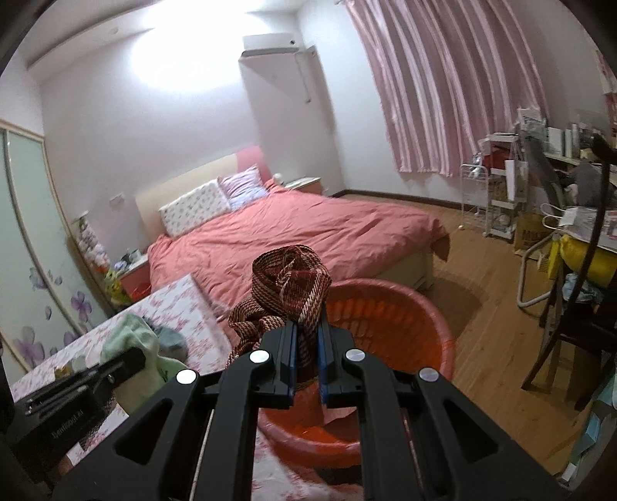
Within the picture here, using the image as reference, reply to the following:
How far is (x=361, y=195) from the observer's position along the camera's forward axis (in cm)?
304.4

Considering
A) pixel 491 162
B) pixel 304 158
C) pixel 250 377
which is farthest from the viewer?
pixel 304 158

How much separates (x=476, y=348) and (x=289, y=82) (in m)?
3.212

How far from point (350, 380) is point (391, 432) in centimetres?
2.6

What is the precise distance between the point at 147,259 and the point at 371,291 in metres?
2.135

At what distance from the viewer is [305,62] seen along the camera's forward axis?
247.6 centimetres

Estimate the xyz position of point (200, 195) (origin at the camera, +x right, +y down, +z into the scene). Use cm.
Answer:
(-104.7, -53.0, 207.6)

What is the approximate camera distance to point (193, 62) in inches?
69.26

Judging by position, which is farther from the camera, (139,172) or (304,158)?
(304,158)

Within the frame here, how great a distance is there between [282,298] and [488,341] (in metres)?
1.133

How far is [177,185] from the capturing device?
6.678ft

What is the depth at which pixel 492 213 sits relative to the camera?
1.442 metres

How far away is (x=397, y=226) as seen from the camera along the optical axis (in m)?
1.031

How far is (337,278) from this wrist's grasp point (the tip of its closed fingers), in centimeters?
69.9

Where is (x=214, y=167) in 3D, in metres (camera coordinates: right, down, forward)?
(-0.977, -0.859, 2.212)

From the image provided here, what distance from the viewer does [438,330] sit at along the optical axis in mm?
242

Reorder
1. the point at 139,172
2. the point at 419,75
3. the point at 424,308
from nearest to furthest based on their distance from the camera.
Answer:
the point at 424,308
the point at 419,75
the point at 139,172

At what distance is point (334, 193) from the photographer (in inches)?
127.08

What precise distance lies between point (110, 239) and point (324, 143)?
283.0cm

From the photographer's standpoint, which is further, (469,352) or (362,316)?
(469,352)

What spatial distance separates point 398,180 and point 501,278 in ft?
5.800

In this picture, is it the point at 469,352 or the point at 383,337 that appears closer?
the point at 383,337

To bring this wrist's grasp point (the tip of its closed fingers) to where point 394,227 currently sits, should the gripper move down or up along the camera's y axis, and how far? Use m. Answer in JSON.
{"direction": "up", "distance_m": 0.138}

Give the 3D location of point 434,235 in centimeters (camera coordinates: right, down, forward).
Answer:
(59.9, -7.4, 103.3)

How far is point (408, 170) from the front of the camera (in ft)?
7.521

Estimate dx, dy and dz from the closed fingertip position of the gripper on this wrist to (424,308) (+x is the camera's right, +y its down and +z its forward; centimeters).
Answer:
(14.9, 3.9, 14.8)

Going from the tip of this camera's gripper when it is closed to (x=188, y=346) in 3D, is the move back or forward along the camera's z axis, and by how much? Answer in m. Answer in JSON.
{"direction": "forward", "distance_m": 0.186}
